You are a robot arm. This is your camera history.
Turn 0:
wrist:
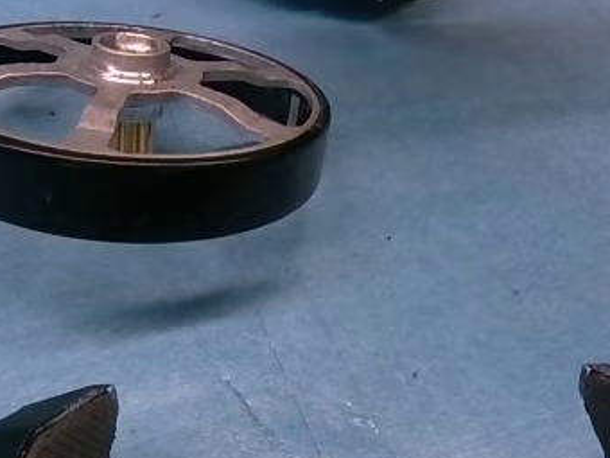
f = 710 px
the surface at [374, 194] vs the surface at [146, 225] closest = surface at [146, 225]
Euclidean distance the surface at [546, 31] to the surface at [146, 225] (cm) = 17.6
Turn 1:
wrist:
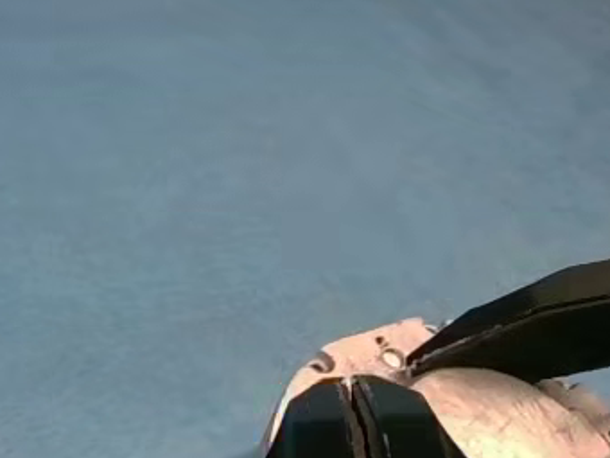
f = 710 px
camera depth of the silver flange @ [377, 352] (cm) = 15.2
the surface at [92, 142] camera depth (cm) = 26.8
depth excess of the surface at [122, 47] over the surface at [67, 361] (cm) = 13.9
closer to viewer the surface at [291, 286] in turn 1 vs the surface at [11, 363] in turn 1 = surface at [11, 363] in turn 1
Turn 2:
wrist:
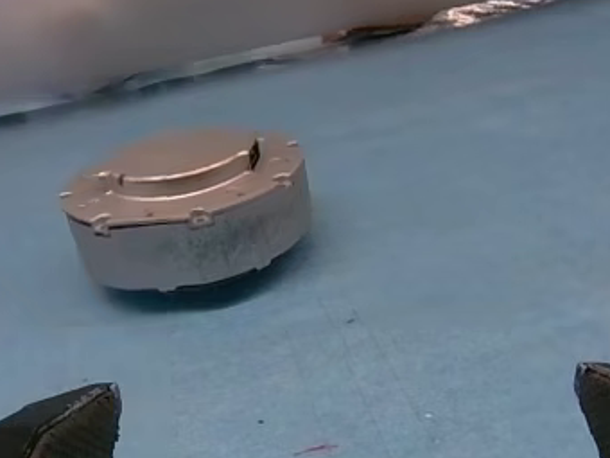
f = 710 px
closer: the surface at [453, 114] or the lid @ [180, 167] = lid @ [180, 167]
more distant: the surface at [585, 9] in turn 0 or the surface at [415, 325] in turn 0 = surface at [585, 9] in turn 0
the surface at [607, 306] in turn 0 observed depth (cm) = 16.3
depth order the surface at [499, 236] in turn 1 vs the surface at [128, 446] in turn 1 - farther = surface at [499, 236] in turn 1
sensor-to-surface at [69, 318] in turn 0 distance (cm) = 13.3
